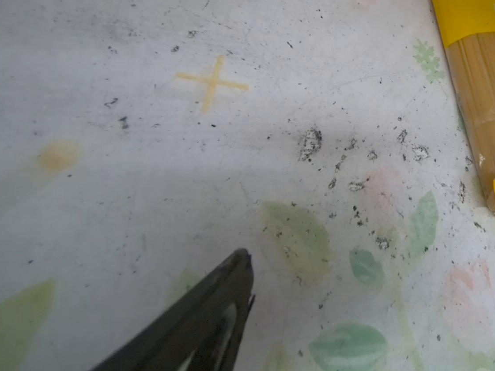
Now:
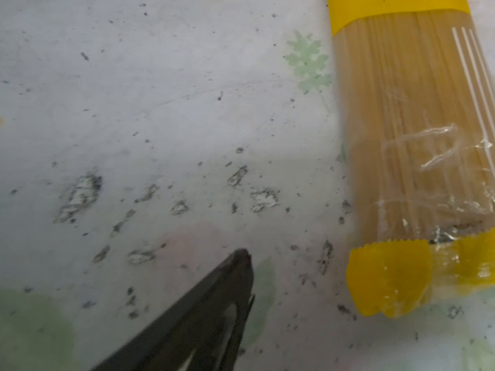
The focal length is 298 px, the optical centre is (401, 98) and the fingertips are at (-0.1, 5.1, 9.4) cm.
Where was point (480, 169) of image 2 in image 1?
out of view
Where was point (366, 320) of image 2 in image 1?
[492, 232]
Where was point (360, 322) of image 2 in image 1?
[487, 233]
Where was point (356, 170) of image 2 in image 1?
[478, 134]
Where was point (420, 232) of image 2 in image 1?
out of view
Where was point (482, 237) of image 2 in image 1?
out of view
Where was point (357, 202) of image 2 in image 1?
[482, 155]
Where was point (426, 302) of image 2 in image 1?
out of view
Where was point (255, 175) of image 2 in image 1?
[411, 136]
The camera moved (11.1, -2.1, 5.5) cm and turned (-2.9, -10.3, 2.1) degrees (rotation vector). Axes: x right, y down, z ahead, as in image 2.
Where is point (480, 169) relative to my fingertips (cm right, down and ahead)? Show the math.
In image 1: out of view, so can't triangulate
Depth by eye ≈ 12.9 cm
Right of the camera ≈ 3.4 cm
Down from the camera ≈ 2.9 cm
Offset = (right, down, depth) - fingertips = (3.4, 2.9, 12.9) - (-0.1, 5.1, 9.4) = (3.5, -2.2, 3.5) cm
Would the fingertips close on that exact spot? no
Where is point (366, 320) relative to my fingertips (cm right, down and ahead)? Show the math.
In image 1: (492, 232)
Lens distortion: small
Corrected for the turn = (492, 232) rotated by (2.9, 10.3, -2.1) degrees = (557, 219)
Parallax in x = 557 - 366 = 191 px
Pixels from centre = 557 - 401 = 156 px
Depth = (focal length × move right - pixels from centre × move ahead) / parallax = (298 × 11.1 - 156 × 5.5) / 191 = (3307.8 - 858) / 191 = 2449.8 / 191 = 12.8 cm
Right of the camera ≈ -1.5 cm
Down from the camera ≈ 9.0 cm
Offset = (right, down, depth) - fingertips = (-1.5, 9.0, 12.8) - (-0.1, 5.1, 9.4) = (-1.4, 3.9, 3.4) cm
Would the fingertips close on that exact spot? no
